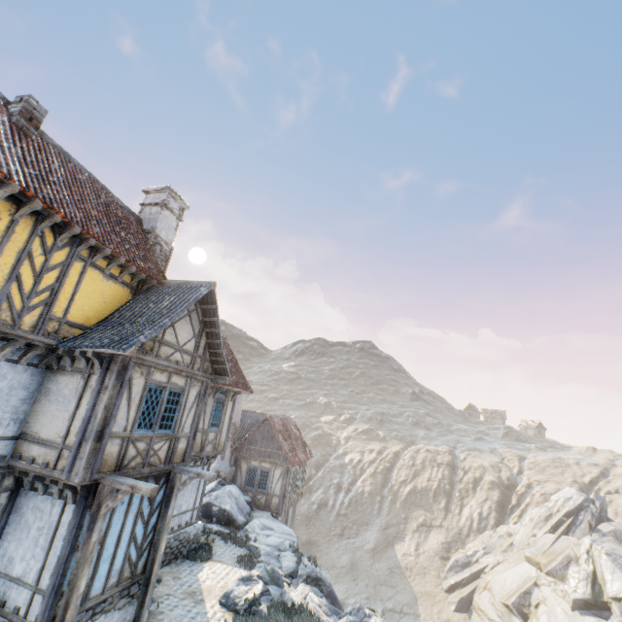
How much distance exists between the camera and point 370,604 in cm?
2858

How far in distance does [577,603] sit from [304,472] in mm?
21045

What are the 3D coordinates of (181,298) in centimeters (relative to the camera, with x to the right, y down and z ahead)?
(-416, -39, 997)

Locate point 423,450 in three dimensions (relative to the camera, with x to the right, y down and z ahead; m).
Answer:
(20.44, 25.39, 56.62)

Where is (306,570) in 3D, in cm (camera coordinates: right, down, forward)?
(-18, 1086, 1304)

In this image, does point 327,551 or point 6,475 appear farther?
point 327,551

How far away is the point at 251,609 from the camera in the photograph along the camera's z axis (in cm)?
996

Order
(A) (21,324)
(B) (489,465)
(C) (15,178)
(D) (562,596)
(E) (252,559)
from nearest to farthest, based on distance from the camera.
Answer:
(C) (15,178), (A) (21,324), (E) (252,559), (D) (562,596), (B) (489,465)

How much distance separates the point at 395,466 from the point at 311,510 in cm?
1865

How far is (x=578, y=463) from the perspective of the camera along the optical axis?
5169 cm

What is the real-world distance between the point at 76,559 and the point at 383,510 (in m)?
44.3

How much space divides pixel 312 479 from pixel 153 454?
4545cm

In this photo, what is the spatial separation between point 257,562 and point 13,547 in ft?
28.7

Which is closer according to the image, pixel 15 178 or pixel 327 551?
pixel 15 178

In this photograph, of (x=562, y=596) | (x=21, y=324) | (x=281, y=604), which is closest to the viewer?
(x=21, y=324)

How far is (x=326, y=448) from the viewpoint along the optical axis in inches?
2285

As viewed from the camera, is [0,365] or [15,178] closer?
[15,178]

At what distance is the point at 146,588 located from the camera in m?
8.84

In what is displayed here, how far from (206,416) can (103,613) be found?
645cm

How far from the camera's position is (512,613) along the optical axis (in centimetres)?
2475

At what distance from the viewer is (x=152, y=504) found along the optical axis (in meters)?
9.47

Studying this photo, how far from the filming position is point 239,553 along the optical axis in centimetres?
1409

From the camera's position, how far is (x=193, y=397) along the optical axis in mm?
10891
